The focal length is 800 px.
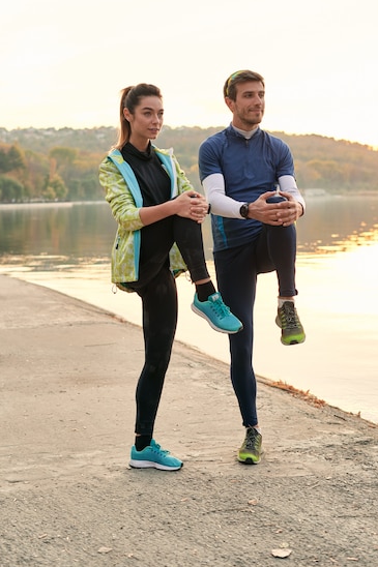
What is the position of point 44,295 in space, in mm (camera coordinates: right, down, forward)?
(-2221, 182, 12174)

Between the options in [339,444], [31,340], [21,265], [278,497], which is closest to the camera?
[278,497]

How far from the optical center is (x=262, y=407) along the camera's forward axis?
5.49 meters

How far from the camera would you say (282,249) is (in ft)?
13.4

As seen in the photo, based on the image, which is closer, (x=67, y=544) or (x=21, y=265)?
(x=67, y=544)

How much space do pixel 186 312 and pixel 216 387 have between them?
6916 mm

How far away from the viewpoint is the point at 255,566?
3.02m

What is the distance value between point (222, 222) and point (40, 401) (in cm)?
214

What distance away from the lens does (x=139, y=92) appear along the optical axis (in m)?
3.97

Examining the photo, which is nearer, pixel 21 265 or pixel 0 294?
pixel 0 294

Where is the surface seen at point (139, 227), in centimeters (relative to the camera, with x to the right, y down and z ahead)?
(-24, -28, 388)

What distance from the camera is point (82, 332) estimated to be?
8.70m

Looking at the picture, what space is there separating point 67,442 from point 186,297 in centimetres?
1056

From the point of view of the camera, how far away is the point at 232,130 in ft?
14.2

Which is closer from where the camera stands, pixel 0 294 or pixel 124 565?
pixel 124 565

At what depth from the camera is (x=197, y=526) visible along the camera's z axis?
3.40 m

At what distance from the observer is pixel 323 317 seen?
41.7ft

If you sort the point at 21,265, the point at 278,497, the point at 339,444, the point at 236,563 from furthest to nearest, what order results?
the point at 21,265, the point at 339,444, the point at 278,497, the point at 236,563

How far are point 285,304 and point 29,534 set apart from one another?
173 cm

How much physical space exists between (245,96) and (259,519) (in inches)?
84.5

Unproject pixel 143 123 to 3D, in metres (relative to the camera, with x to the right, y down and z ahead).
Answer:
(-0.23, -0.80, 3.96)

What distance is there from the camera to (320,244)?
31523 millimetres

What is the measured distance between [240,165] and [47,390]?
2622 mm
